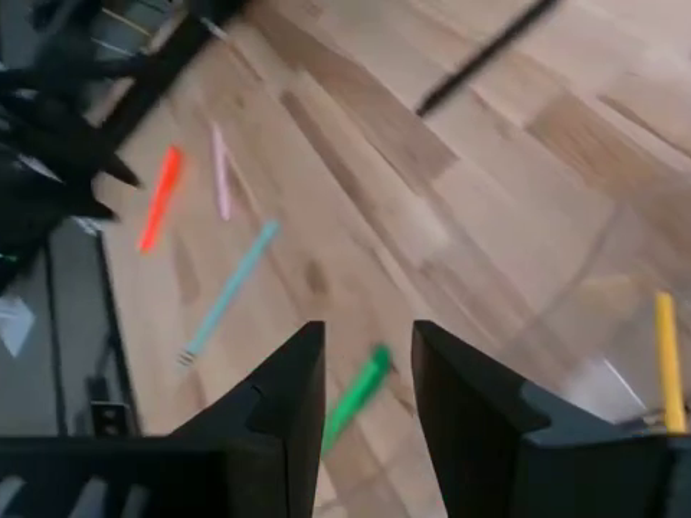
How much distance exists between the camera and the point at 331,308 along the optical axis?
383mm

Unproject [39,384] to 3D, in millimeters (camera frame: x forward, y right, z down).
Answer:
(2308, -1564, 644)

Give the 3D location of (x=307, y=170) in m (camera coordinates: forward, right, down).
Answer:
(0.452, -0.037, -0.086)

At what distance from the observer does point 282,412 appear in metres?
0.063

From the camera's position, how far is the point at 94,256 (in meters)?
0.639

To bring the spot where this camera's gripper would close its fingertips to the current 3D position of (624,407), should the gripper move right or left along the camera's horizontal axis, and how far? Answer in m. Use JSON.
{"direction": "right", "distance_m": 0.143}

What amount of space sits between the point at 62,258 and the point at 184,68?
7.920 feet

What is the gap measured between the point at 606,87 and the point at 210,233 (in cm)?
38.3

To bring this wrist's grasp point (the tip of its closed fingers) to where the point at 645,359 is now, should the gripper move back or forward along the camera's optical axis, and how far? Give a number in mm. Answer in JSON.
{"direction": "forward", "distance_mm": 148}

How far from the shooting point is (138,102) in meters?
0.674

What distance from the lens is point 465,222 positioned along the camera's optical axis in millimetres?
342

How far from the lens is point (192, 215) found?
53.6 cm

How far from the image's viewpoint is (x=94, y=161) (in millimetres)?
335

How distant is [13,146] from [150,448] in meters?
0.321

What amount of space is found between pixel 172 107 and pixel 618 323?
0.609 m

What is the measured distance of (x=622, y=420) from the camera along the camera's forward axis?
0.254 m

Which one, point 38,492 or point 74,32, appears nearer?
point 38,492

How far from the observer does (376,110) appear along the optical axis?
42.7cm

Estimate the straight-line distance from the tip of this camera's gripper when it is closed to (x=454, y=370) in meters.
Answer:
0.032

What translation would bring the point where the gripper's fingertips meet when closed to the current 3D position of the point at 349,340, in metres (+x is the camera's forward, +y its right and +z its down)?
(0.256, -0.004, 0.045)

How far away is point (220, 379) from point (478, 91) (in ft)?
1.092

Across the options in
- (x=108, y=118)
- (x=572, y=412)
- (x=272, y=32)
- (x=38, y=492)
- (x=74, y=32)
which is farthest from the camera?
(x=108, y=118)

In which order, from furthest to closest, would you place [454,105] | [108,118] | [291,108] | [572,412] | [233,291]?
[108,118]
[291,108]
[233,291]
[454,105]
[572,412]

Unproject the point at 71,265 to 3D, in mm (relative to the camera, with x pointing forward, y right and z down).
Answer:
(2526, -1526, 36)

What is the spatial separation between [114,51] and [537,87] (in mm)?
297

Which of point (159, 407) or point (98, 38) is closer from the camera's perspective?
point (98, 38)
